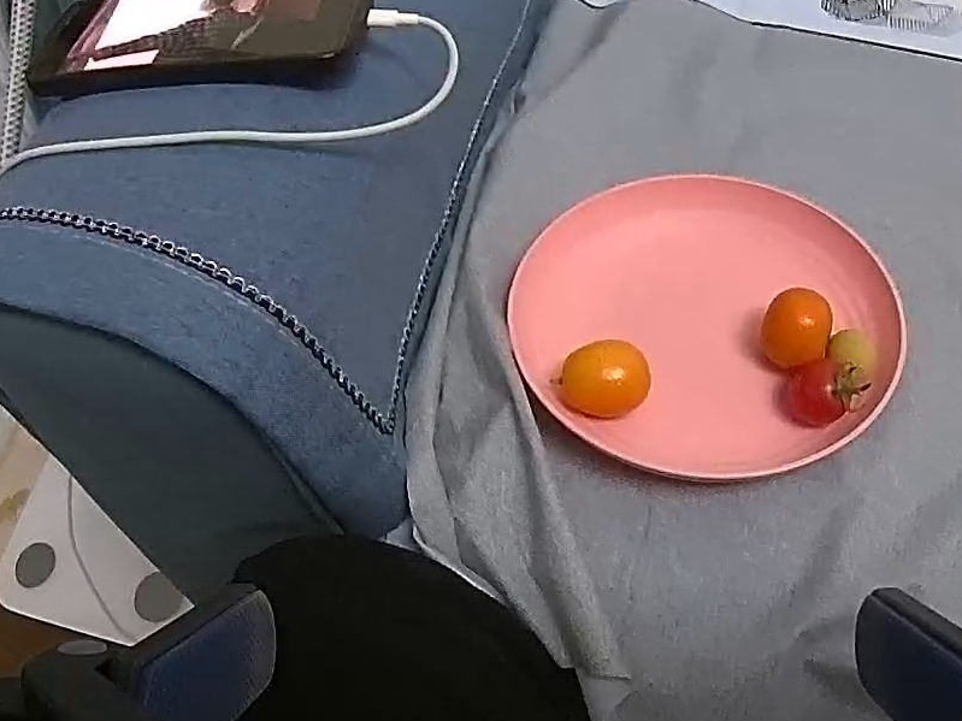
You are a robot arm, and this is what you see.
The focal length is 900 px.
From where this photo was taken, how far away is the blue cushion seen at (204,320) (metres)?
0.297 m.

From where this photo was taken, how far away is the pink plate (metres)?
0.485 m.

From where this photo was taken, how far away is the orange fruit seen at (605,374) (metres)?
0.415 m.

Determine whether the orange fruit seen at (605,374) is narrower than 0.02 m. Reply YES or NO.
NO.

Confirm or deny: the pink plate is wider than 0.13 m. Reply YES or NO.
YES.

